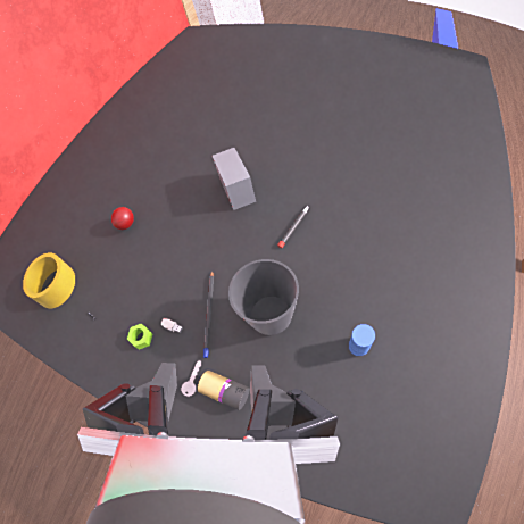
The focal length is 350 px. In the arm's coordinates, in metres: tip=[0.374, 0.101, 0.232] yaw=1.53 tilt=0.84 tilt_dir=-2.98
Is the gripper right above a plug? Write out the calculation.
Plug: at (171, 325)
Going straight down, the gripper lands at: (270, 419)
Offset right in the picture ≈ -0.144 m
Offset up in the picture ≈ 0.135 m
Picture right, in the arm's axes = (cos(yaw), sin(yaw)) = (cos(1.53), sin(1.53)) = (0.041, 0.999)
Picture up, in the arm's axes = (-sin(yaw), cos(yaw)) = (-0.999, 0.041)
Move = offset right × picture right + offset up × picture up = -0.144 × (0.041, 0.999) + 0.135 × (-0.999, 0.041) = (-0.141, -0.138) m
Target = tip + move = (0.374, 0.101) + (-0.141, -0.138) = (0.233, -0.037) m
Distance to move = √((-0.141)² + (-0.138)²) = 0.197 m
Lined up (within 0.02 m)? 0.197 ≥ 0.02, so no
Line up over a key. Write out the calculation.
Key: at (190, 384)
Going straight down, the gripper lands at: (270, 419)
Offset right in the picture ≈ -0.111 m
Offset up in the picture ≈ 0.048 m
Picture right, in the arm's axes = (cos(yaw), sin(yaw)) = (cos(1.53), sin(1.53)) = (0.041, 0.999)
Picture up, in the arm's axes = (-sin(yaw), cos(yaw)) = (-0.999, 0.041)
Move = offset right × picture right + offset up × picture up = -0.111 × (0.041, 0.999) + 0.048 × (-0.999, 0.041) = (-0.053, -0.109) m
Target = tip + move = (0.374, 0.101) + (-0.053, -0.109) = (0.321, -0.008) m
Distance to move = √((-0.053)² + (-0.109)²) = 0.121 m
Lined up to begin with (within 0.02 m)? 0.121 ≥ 0.02, so no
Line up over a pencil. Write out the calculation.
Pencil: at (208, 316)
Going straight down, the gripper lands at: (270, 419)
Offset right in the picture ≈ -0.088 m
Offset up in the picture ≈ 0.150 m
Picture right, in the arm's axes = (cos(yaw), sin(yaw)) = (cos(1.53), sin(1.53)) = (0.041, 0.999)
Picture up, in the arm's axes = (-sin(yaw), cos(yaw)) = (-0.999, 0.041)
Move = offset right × picture right + offset up × picture up = -0.088 × (0.041, 0.999) + 0.150 × (-0.999, 0.041) = (-0.153, -0.082) m
Target = tip + move = (0.374, 0.101) + (-0.153, -0.082) = (0.221, 0.019) m
Distance to move = √((-0.153)² + (-0.082)²) = 0.174 m
Lined up to begin with (within 0.02 m)? 0.174 ≥ 0.02, so no
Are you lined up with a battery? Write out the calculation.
Battery: at (223, 390)
Going straight down, the gripper lands at: (270, 419)
Offset right in the picture ≈ -0.056 m
Offset up in the picture ≈ 0.035 m
Picture right, in the arm's axes = (cos(yaw), sin(yaw)) = (cos(1.53), sin(1.53)) = (0.041, 0.999)
Picture up, in the arm's axes = (-sin(yaw), cos(yaw)) = (-0.999, 0.041)
Move = offset right × picture right + offset up × picture up = -0.056 × (0.041, 0.999) + 0.035 × (-0.999, 0.041) = (-0.037, -0.055) m
Target = tip + move = (0.374, 0.101) + (-0.037, -0.055) = (0.337, 0.046) m
Distance to move = √((-0.037)² + (-0.055)²) = 0.066 m
Lined up (within 0.02 m)? 0.066 ≥ 0.02, so no
